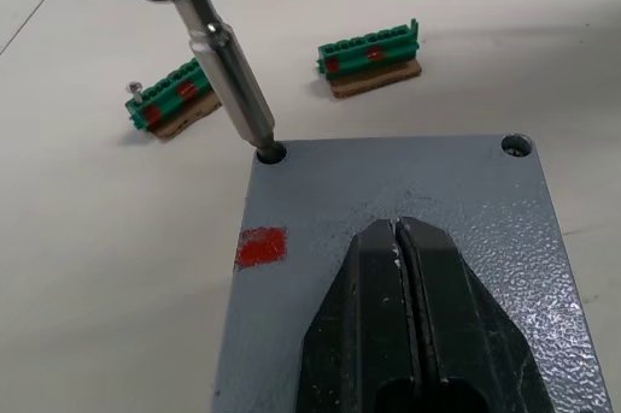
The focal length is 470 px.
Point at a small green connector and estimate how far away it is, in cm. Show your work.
Position in the image: (392, 46)
Edges: (319, 65), (416, 38)
Apparent size = sqrt((416 - 319)**2 + (65 - 38)**2) = 101 px
Physical size ~ 4.7 cm
Distance = focal length * physical size / apparent size = 470 * 4.7 / 101 = 21.9 cm
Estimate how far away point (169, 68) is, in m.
0.232
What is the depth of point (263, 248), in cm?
10.3
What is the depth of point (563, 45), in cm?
22.7
